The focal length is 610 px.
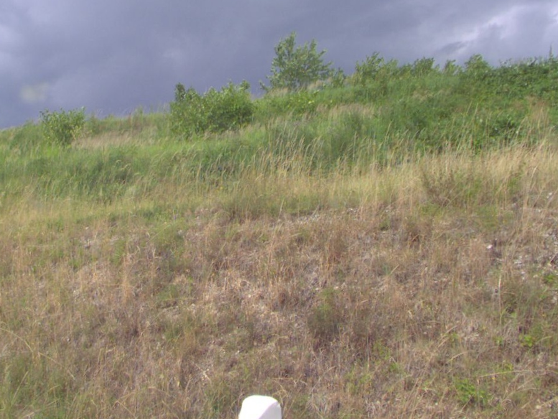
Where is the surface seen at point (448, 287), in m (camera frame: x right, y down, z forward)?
(1.52, 0.69, 5.90)

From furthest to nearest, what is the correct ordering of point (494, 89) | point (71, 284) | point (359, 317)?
point (494, 89), point (71, 284), point (359, 317)

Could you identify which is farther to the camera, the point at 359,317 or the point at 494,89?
the point at 494,89

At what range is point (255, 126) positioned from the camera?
65.0 feet

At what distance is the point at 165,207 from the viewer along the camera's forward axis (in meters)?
9.41

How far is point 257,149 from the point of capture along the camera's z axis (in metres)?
15.9

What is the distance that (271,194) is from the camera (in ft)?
26.5

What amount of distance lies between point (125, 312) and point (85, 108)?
796 inches

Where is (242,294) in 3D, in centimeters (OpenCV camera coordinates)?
(-41, 89, 665)

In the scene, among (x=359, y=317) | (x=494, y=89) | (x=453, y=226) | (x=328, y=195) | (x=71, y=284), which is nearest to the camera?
(x=359, y=317)

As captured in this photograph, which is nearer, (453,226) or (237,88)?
(453,226)

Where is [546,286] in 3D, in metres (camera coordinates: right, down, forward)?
(2.25, 0.64, 5.67)

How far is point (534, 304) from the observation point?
5.39 m

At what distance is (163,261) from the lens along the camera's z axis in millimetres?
7438

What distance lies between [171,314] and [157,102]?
73.0 feet

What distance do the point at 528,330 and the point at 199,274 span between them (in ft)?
11.2

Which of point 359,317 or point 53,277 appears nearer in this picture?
point 359,317

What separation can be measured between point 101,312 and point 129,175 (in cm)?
978

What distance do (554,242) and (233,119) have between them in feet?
53.1

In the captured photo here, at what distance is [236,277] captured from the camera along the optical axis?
6.86 meters

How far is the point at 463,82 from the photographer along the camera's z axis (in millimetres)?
21800

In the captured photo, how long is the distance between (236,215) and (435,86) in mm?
15243

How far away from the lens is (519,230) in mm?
6354
